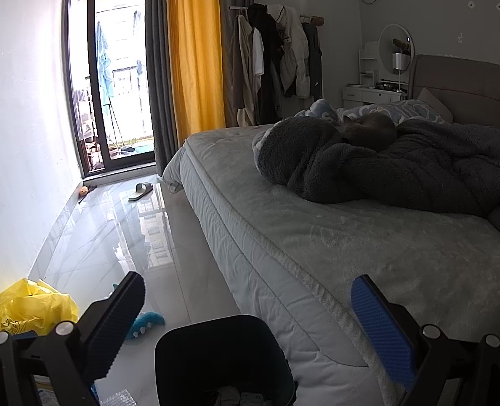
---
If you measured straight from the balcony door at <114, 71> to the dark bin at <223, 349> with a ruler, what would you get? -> about 7.6 feet
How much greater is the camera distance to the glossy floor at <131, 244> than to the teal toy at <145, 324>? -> about 1.5 feet
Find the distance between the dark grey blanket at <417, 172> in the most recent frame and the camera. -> about 1.7 feet
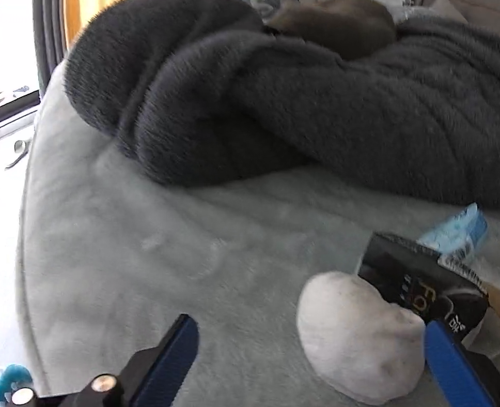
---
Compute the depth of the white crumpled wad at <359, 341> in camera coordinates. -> about 0.3 feet
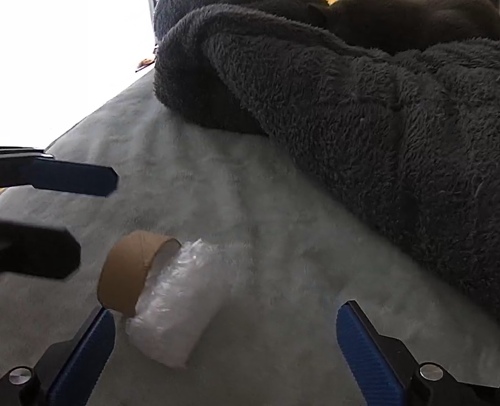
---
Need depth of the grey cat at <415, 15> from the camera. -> about 0.9 feet
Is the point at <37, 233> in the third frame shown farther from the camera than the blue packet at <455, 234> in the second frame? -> no
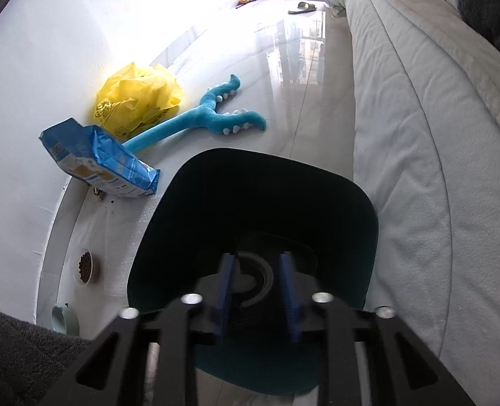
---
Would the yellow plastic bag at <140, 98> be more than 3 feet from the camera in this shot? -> no
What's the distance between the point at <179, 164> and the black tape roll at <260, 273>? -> about 1.3 feet
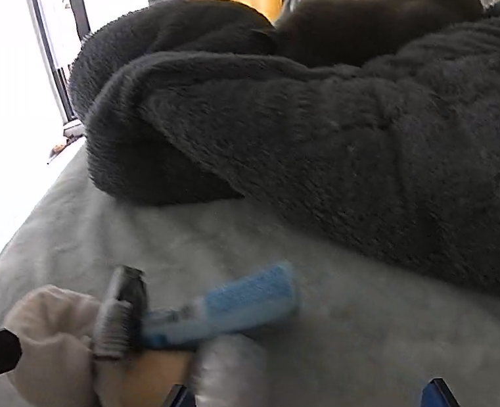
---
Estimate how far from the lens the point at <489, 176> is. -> about 0.6 feet
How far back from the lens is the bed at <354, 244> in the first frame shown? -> about 1.3 feet
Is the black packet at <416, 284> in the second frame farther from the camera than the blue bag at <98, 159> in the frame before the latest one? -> no
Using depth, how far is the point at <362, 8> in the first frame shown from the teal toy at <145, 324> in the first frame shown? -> about 11.0 feet
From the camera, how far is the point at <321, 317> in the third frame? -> about 0.6 feet
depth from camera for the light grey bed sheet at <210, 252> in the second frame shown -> about 0.7 feet
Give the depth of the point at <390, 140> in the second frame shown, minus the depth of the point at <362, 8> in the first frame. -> -6.1 feet
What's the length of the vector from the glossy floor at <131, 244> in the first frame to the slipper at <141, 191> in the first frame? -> about 2.2 feet
